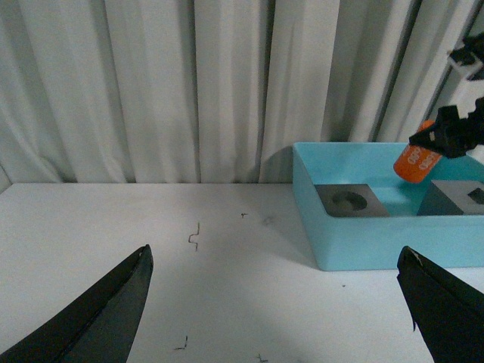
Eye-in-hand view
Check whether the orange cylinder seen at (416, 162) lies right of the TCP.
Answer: Yes.
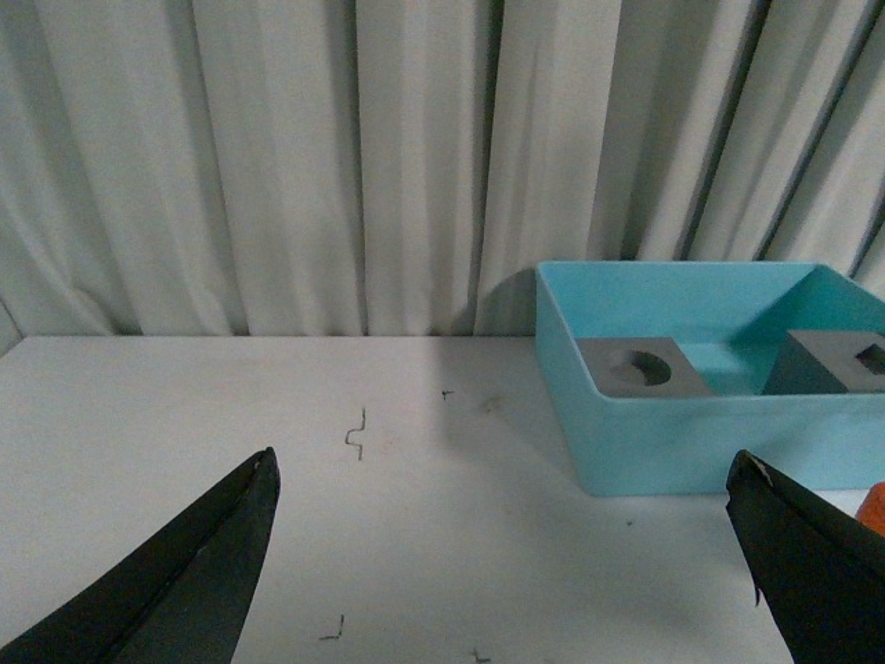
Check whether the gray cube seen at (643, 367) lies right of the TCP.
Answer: Yes.
